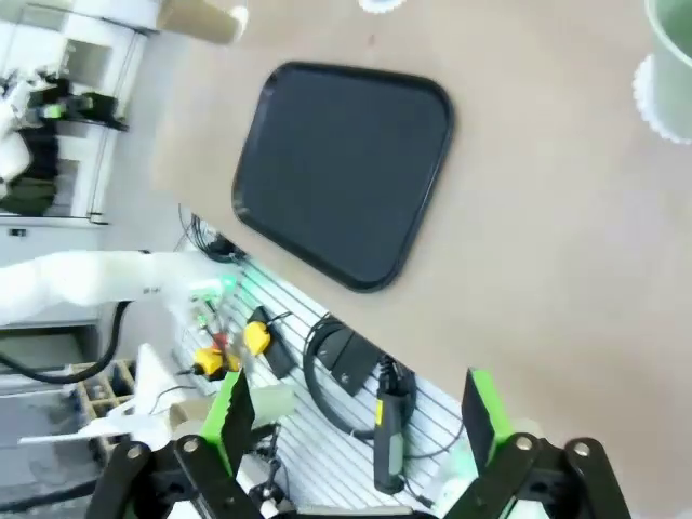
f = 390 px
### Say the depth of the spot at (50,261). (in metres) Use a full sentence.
The z-distance from the camera to the spot at (50,261) is 0.629 m.

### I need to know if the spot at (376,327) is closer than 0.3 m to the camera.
No.

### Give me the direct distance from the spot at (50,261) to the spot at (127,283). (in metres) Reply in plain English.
Straight-line distance, the spot at (50,261) to the spot at (127,283): 0.177 m.

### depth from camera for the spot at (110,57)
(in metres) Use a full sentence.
From where the picture was taken, the spot at (110,57) is about 2.952 m away.

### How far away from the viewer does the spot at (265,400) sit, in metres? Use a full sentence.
The picture puts the spot at (265,400) at a depth of 0.708 m.

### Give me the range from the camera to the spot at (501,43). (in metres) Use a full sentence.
The picture puts the spot at (501,43) at a depth of 0.356 m.

